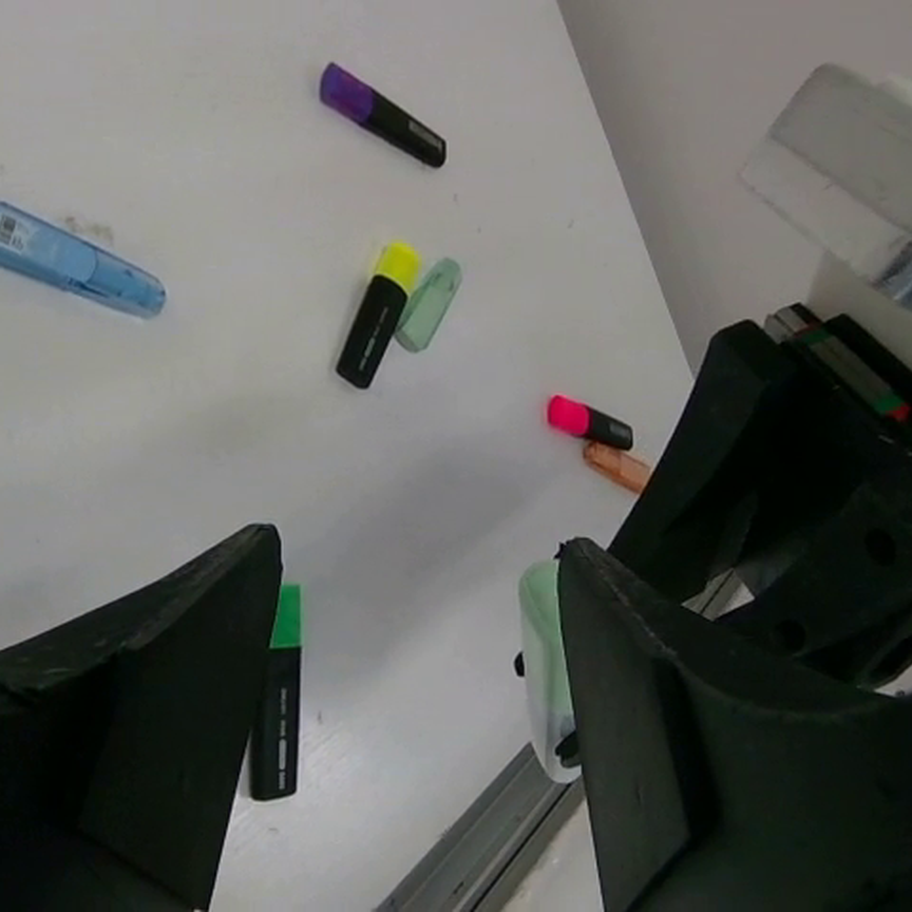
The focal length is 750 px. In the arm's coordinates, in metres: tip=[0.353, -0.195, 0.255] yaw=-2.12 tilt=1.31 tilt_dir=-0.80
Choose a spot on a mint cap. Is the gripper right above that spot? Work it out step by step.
Mint cap: at (430, 304)
Going straight down, the gripper lands at: (45, 631)
Error right in the image ~ 0.197 m
Error up in the image ~ 0.231 m
Image right, in the arm's axes = (cos(yaw), sin(yaw)) = (cos(-2.12), sin(-2.12)) = (-0.522, -0.853)
Image up, in the arm's axes = (-sin(yaw), cos(yaw)) = (0.853, -0.522)
Move = error right * image right + error up * image up = 0.197 * (-0.522, -0.853) + 0.231 * (0.853, -0.522) = (0.094, -0.289) m
Target = tip + move = (0.353, -0.195) + (0.094, -0.289) = (0.447, -0.484) m
Length of the move = sqrt(0.094**2 + (-0.289)**2) = 0.304 m
Lined up (within 0.02 m)? 0.304 >= 0.02, so no
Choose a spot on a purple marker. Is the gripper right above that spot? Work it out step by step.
Purple marker: at (382, 114)
Going straight down, the gripper lands at: (45, 631)
Error right in the image ~ 0.144 m
Error up in the image ~ 0.352 m
Image right, in the arm's axes = (cos(yaw), sin(yaw)) = (cos(-2.12), sin(-2.12)) = (-0.522, -0.853)
Image up, in the arm's axes = (-sin(yaw), cos(yaw)) = (0.853, -0.522)
Move = error right * image right + error up * image up = 0.144 * (-0.522, -0.853) + 0.352 * (0.853, -0.522) = (0.225, -0.307) m
Target = tip + move = (0.353, -0.195) + (0.225, -0.307) = (0.578, -0.502) m
Length of the move = sqrt(0.225**2 + (-0.307)**2) = 0.381 m
Lined up (within 0.02 m)? 0.381 >= 0.02, so no
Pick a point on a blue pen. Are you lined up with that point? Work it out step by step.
Blue pen: at (65, 257)
Going straight down, the gripper lands at: (45, 631)
Error right in the image ~ -0.025 m (measured parallel to the ground, though from here the point appears right of the landing spot)
Error up in the image ~ 0.164 m
Image right, in the arm's axes = (cos(yaw), sin(yaw)) = (cos(-2.12), sin(-2.12)) = (-0.522, -0.853)
Image up, in the arm's axes = (-sin(yaw), cos(yaw)) = (0.853, -0.522)
Move = error right * image right + error up * image up = -0.025 * (-0.522, -0.853) + 0.164 * (0.853, -0.522) = (0.153, -0.064) m
Target = tip + move = (0.353, -0.195) + (0.153, -0.064) = (0.506, -0.259) m
Length of the move = sqrt(0.153**2 + (-0.064)**2) = 0.166 m
Lined up (within 0.02 m)? 0.166 >= 0.02, so no
